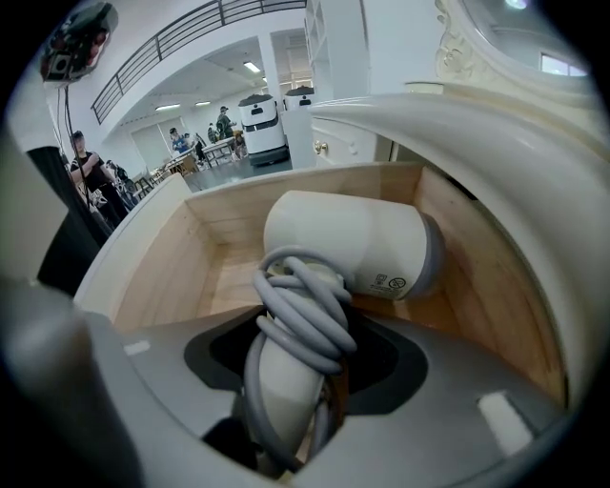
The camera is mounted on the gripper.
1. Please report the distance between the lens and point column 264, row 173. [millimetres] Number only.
2002
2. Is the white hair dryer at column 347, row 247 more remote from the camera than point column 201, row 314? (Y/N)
N.
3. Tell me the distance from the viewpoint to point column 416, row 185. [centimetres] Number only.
13.1
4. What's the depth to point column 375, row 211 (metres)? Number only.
0.086
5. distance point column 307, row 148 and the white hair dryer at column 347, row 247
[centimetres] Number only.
117.6
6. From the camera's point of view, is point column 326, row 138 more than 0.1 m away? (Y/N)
Y.
